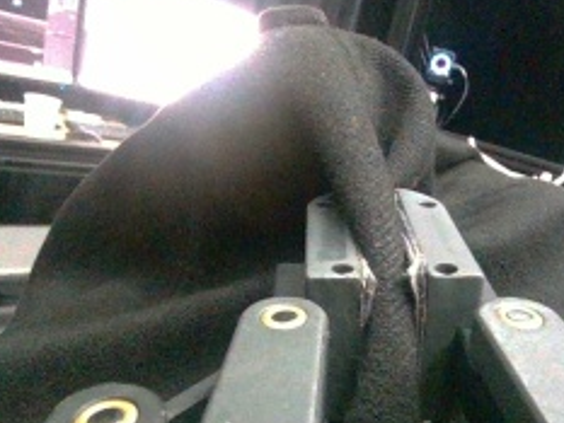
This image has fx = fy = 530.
Find which of the point at [400, 325] and the point at [177, 30] lies farther from the camera. Answer: The point at [177, 30].
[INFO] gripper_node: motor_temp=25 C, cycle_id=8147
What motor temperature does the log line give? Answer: 25 C
Estimate, in the real 3D scene, the distance from the point at [352, 148] to the point at [52, 54]. [cm] Answer: ~154.6 centimeters.
Please tell me the depth of the point at [13, 37] as seen from the camera. [cm] Answer: ~139.1 centimeters.
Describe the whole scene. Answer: A grey gripper in the foreground is pinching a fold of plain black fabric, which rises up and spreads out on both sides. Behind it, at the upper left, is a very bright panel with a pale cup near it. The upper right is mostly dark, with a small round device that has a lit ring.
Tell me how far into the scene the point @ [209, 242] sits, measured from the camera. [cm] Answer: ~13.7 centimeters.
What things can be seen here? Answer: A gripper, dark fabric, a pale cup, a bright glowing panel and a small round device with a lit ring are in view.
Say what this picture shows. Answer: It shows a close view of a gripper holding a fold of black cloth, with a bright panel in the background.
